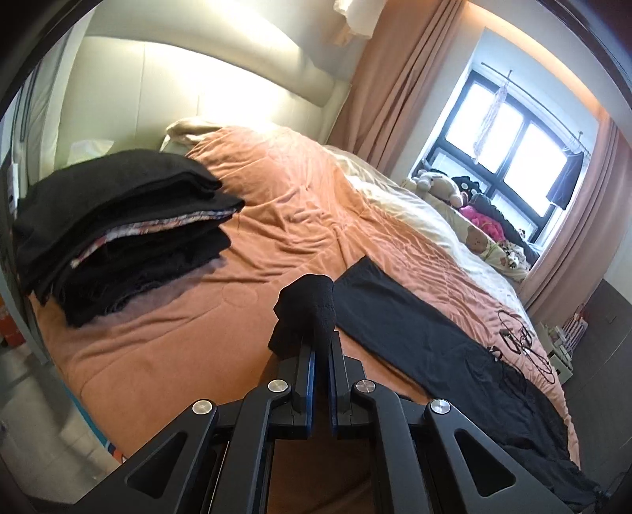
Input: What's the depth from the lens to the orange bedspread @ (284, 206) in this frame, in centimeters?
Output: 57.3 cm.
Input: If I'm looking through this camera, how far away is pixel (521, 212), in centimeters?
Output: 183.7 cm.
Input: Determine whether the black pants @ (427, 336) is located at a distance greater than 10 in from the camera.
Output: Yep.
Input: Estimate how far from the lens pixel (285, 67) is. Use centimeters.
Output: 86.9 cm.
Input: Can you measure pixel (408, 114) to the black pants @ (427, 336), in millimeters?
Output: 1486 mm.
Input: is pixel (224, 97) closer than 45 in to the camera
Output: Yep.
